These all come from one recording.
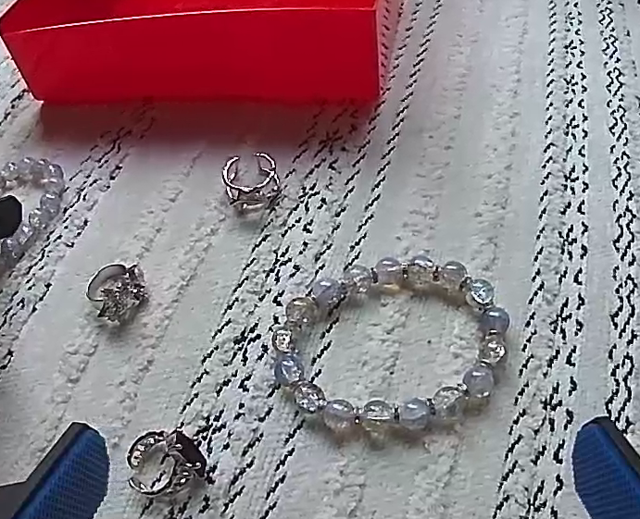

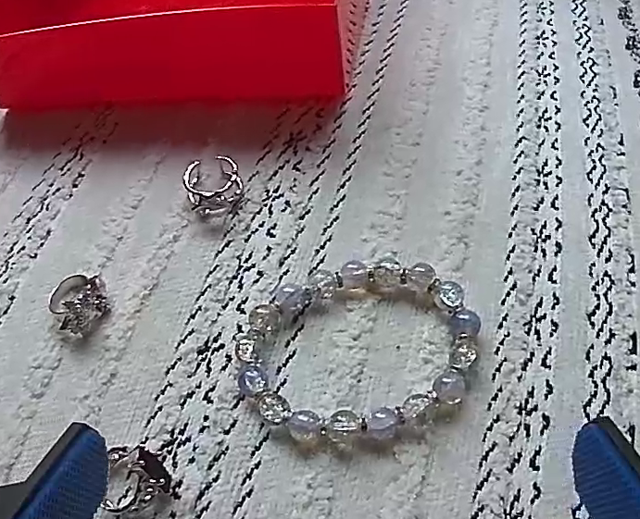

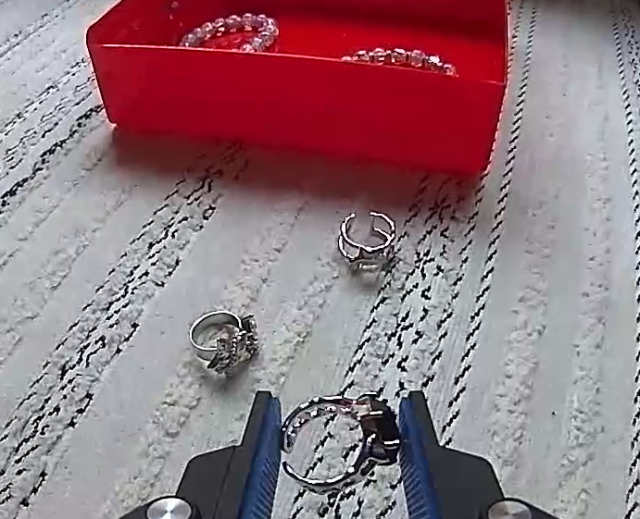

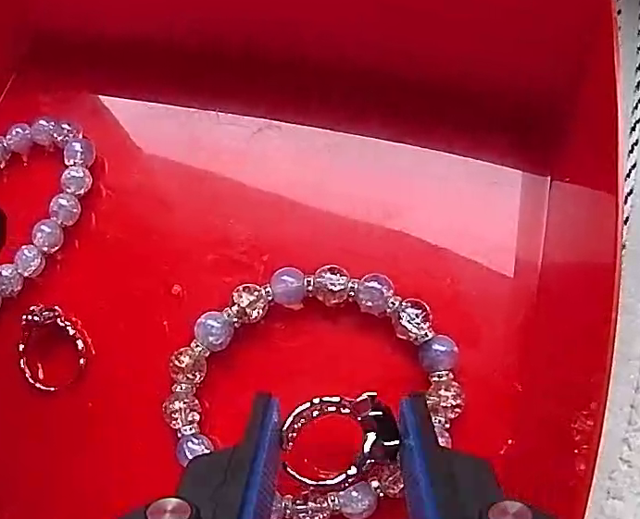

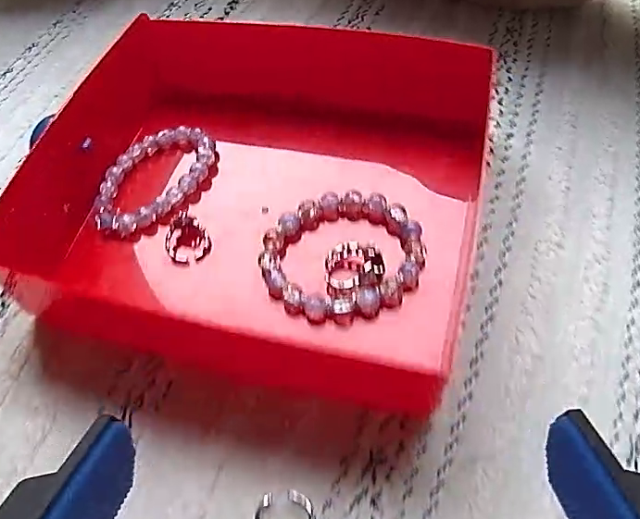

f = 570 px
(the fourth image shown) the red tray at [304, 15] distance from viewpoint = 152 millimetres.
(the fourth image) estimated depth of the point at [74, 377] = 148 millimetres.
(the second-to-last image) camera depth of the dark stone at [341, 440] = 138 millimetres.
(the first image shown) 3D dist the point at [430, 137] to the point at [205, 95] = 111 millimetres.
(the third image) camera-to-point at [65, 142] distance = 286 millimetres.
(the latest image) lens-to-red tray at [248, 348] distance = 198 millimetres.
